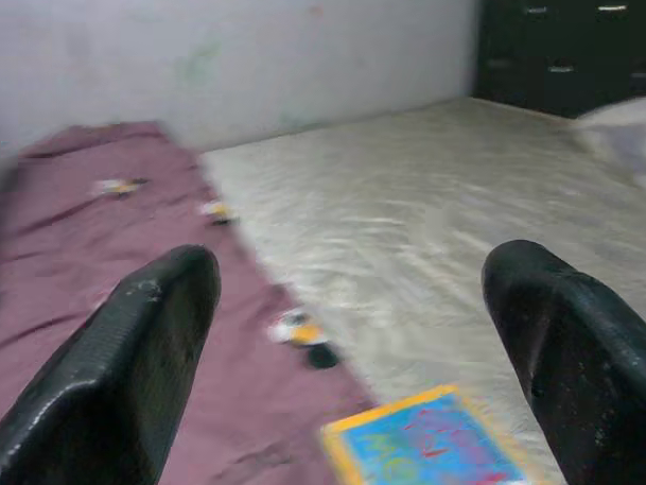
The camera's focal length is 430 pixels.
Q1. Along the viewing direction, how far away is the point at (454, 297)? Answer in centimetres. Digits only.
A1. 70.7

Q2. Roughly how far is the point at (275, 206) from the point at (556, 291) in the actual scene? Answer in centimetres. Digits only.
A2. 99.5

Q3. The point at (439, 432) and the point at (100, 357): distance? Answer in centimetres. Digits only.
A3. 50.1

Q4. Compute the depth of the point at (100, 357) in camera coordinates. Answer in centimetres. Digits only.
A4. 6.0

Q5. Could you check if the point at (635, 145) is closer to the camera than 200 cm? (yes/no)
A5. yes

